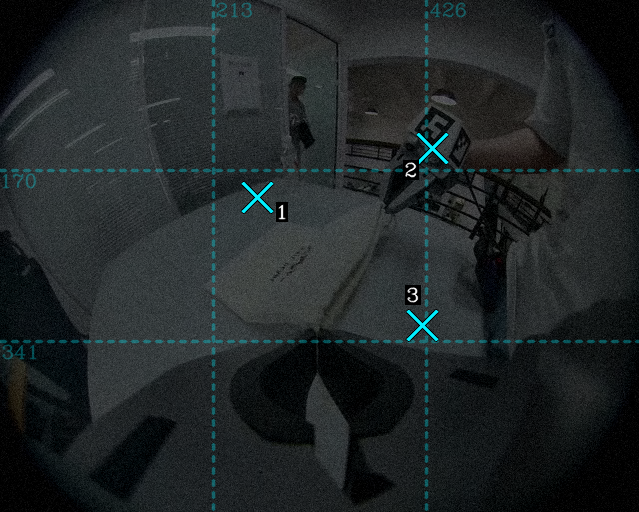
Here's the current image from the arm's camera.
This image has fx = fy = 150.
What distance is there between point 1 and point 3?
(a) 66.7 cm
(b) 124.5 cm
(a)
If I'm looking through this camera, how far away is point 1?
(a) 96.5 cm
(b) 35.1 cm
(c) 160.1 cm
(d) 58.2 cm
(d)
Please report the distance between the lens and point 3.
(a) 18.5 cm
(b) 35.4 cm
(a)
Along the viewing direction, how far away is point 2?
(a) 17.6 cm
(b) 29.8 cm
(a)
